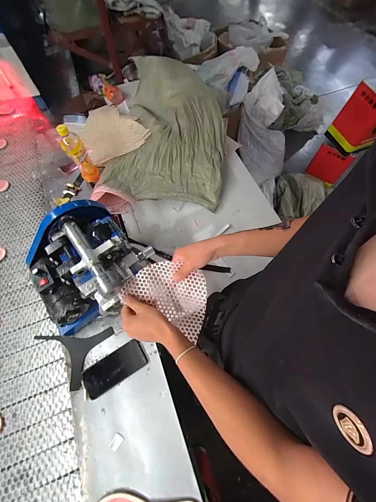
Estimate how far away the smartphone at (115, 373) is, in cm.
58.5
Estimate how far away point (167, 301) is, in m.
0.469
